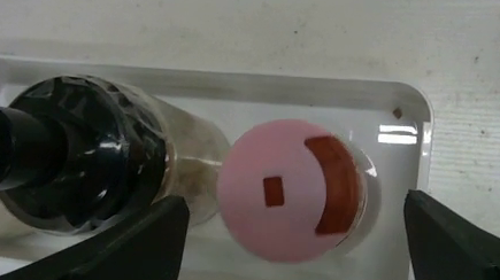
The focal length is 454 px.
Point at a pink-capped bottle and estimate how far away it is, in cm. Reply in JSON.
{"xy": [290, 188], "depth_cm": 14.3}
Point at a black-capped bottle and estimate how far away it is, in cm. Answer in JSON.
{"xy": [55, 157], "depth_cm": 13.9}
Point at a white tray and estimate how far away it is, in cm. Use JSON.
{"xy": [415, 111], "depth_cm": 23.3}
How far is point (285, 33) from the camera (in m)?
0.265
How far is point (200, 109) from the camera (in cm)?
26.5
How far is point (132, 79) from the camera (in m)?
0.254
